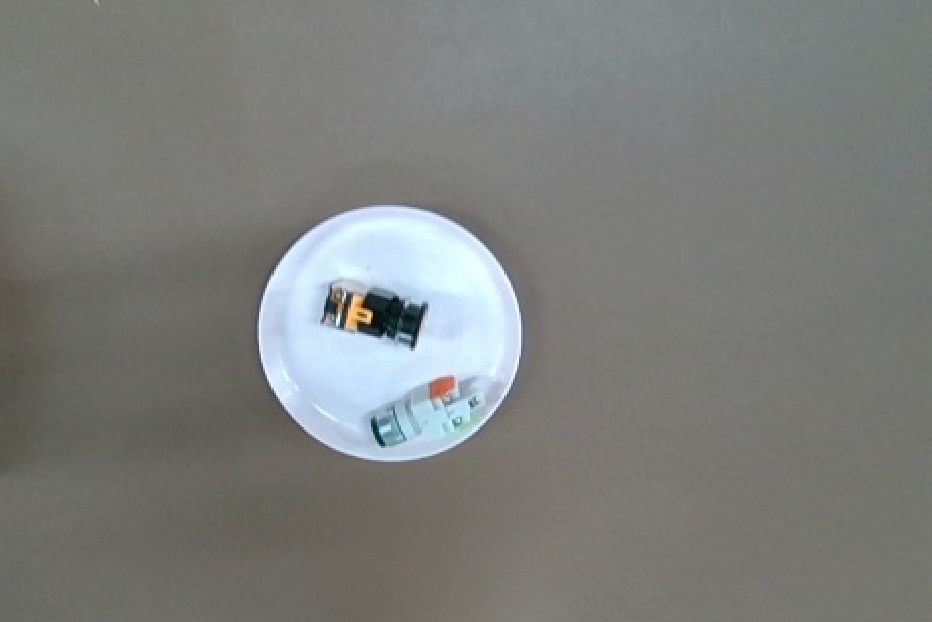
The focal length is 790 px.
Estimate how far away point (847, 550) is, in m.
0.616
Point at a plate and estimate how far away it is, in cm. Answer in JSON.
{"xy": [313, 371], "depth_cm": 57.2}
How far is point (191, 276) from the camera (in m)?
0.557
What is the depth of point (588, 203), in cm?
53.7
